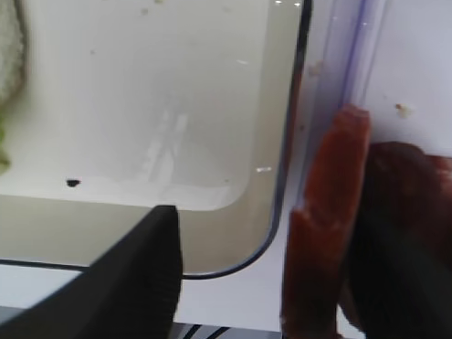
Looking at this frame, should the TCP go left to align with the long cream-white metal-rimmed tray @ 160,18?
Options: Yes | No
Yes
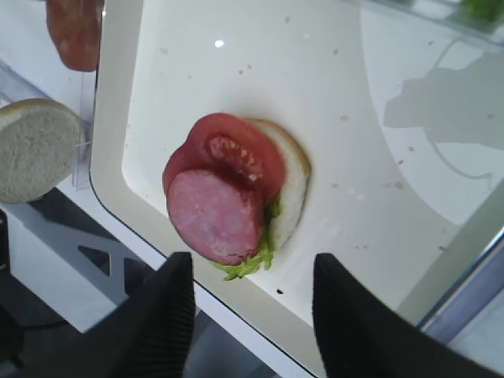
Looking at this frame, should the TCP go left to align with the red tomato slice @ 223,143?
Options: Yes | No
Yes
